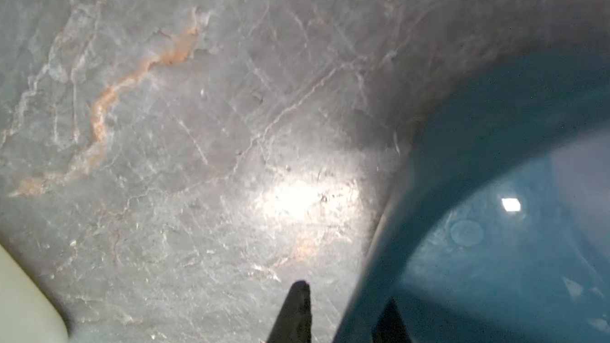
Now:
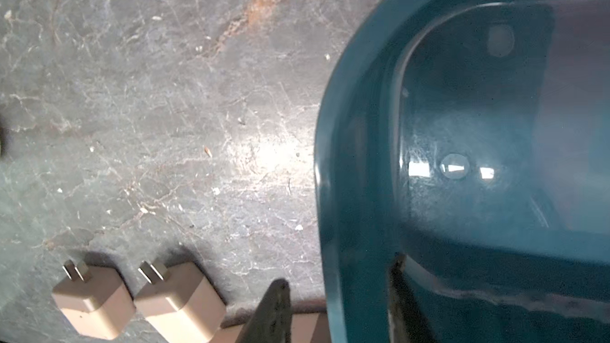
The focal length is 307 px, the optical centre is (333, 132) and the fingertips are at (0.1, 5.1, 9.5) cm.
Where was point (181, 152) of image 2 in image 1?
out of view
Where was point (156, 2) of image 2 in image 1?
[209, 241]
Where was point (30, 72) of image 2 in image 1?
[94, 282]
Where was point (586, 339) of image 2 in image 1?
out of view
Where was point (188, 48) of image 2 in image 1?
[240, 273]
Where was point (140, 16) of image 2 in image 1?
[194, 250]
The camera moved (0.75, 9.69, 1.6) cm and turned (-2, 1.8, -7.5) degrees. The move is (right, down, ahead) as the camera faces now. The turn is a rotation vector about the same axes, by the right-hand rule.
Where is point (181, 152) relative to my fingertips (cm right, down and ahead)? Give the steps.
In image 1: out of view, so can't triangulate
Depth by eye ≈ 17.9 cm
Right of the camera = (x - centre x) × depth / focal length = (181 - 333) × 17.9 / 307 = -8.9 cm
Down from the camera = (y - centre y) × depth / focal length = (152 - 132) × 17.9 / 307 = 1.2 cm
Offset = (right, down, depth) - fingertips = (-8.9, 1.2, 17.9) - (0.1, 5.1, 9.5) = (-9.0, -3.9, 8.4) cm
Between the fingers? no
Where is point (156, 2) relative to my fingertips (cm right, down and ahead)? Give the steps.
In image 1: (209, 241)
Lens distortion: small, but non-square pixels can throw off triangulation
Depth by eye ≈ 14.7 cm
Right of the camera ≈ -8.5 cm
Down from the camera ≈ -5.8 cm
Offset = (right, down, depth) - fingertips = (-8.5, -5.8, 14.7) - (0.1, 5.1, 9.5) = (-8.6, -10.9, 5.2) cm
Between the fingers? no
